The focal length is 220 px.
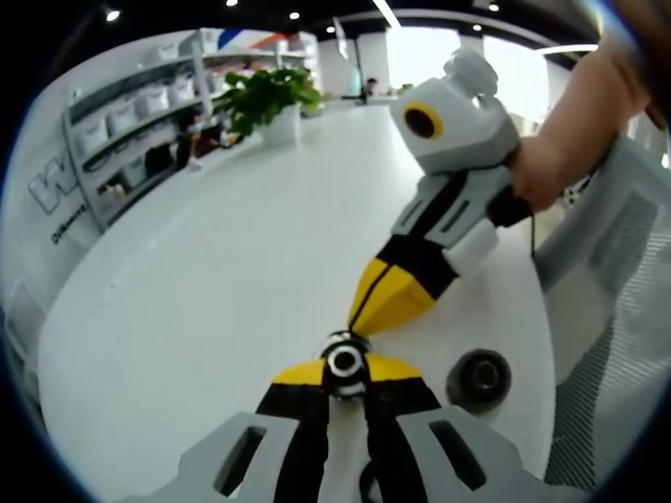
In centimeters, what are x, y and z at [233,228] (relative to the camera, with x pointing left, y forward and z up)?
(15.6, 29.1, 4.1)

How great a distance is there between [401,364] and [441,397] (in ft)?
0.177

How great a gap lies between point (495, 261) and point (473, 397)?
14.3 centimetres

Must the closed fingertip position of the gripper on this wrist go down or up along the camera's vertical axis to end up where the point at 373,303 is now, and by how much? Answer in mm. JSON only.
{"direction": "up", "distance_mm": 33}

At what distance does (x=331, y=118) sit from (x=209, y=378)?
1189 millimetres

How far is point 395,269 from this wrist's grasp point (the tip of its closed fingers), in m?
0.058

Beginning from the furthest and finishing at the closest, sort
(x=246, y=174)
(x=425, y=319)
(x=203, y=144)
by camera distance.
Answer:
1. (x=203, y=144)
2. (x=246, y=174)
3. (x=425, y=319)

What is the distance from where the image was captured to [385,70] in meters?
3.506

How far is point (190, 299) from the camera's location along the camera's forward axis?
199mm

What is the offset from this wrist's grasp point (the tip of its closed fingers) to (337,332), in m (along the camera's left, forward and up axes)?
(0.007, 0.021, 0.011)

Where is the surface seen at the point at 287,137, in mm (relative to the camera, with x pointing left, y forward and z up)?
(179, 648, 397)

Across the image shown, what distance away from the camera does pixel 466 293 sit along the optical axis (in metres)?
0.164

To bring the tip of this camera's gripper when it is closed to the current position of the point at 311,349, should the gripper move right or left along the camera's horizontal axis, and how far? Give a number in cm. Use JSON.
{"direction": "left", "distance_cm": 2.5}

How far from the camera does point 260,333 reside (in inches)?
6.43

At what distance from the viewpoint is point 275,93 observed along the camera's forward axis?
19.91 inches

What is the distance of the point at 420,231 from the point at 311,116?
1.387 m

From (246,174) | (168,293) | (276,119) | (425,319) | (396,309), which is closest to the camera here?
(396,309)

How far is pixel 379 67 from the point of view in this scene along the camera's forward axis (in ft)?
11.455

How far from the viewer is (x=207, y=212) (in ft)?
1.176

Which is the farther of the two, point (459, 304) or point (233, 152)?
point (233, 152)

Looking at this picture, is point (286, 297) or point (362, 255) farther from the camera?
point (362, 255)

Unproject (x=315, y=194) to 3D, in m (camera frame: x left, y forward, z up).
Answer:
(0.041, 0.327, 0.096)

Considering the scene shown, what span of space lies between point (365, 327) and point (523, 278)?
6.58 inches

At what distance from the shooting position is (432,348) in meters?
0.137

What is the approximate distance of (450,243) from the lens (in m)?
0.102

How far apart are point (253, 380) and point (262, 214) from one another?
0.236 m

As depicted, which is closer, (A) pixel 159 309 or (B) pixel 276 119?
(A) pixel 159 309
